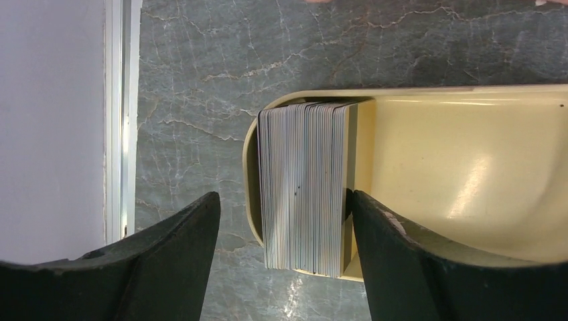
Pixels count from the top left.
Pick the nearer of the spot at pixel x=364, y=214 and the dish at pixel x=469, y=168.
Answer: the spot at pixel x=364, y=214
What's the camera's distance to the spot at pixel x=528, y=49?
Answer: 14.4 centimetres
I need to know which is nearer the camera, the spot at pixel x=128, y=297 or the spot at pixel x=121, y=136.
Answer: the spot at pixel x=128, y=297
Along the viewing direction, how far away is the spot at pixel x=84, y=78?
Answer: 25.1 centimetres
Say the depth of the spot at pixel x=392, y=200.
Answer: 17.9 centimetres
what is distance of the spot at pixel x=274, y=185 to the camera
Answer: 14.0 centimetres
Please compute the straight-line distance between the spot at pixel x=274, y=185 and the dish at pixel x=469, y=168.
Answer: 11.1 centimetres
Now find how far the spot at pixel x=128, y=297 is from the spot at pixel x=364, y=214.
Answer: 8.9 centimetres
